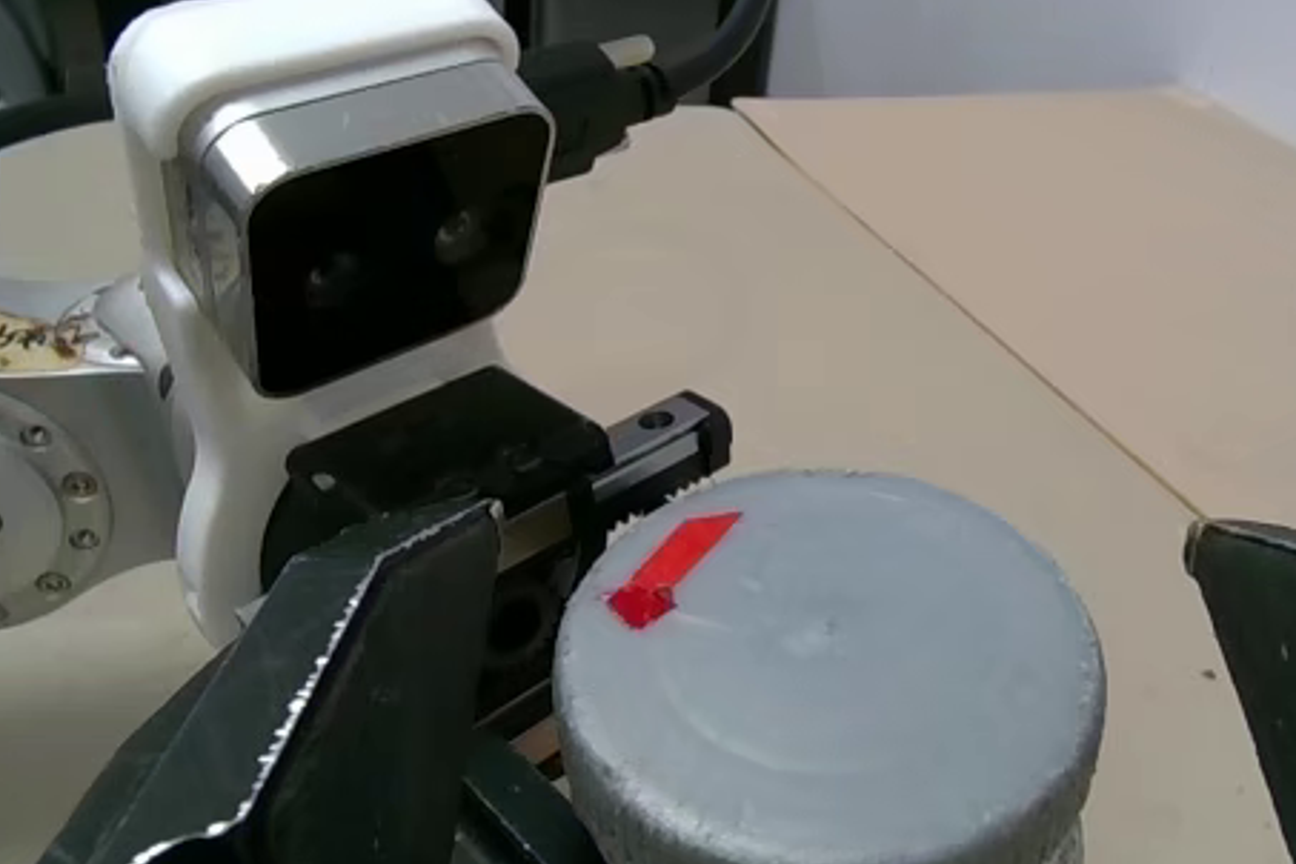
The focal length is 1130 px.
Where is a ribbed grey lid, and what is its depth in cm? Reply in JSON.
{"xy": [845, 745], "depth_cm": 9.2}
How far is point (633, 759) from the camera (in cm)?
9.2
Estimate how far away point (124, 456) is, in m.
0.209
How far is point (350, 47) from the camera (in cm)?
13.0
